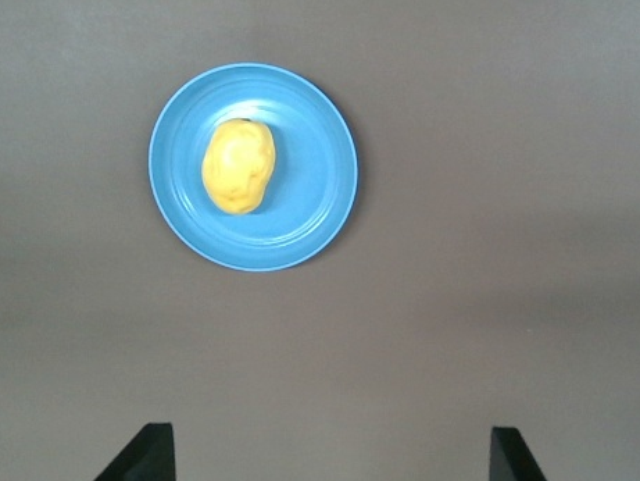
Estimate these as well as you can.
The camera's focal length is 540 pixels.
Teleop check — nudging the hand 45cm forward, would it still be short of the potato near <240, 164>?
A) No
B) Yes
A
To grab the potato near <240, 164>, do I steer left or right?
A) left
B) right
A
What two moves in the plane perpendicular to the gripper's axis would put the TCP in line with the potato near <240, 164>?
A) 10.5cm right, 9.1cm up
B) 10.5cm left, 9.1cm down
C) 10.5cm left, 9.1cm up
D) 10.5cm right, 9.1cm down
C
